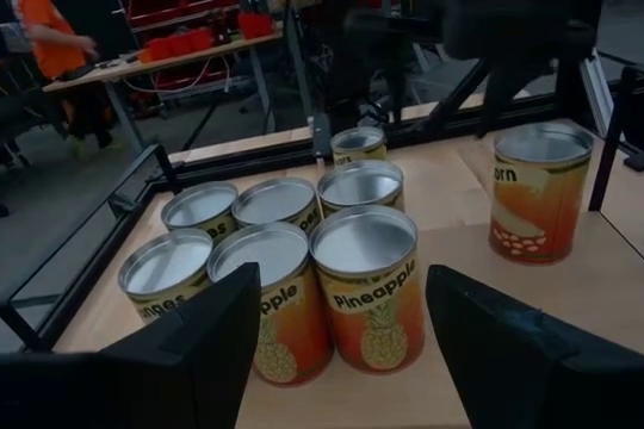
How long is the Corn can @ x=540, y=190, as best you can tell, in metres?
0.115 m
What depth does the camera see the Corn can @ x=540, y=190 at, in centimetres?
28.3 cm
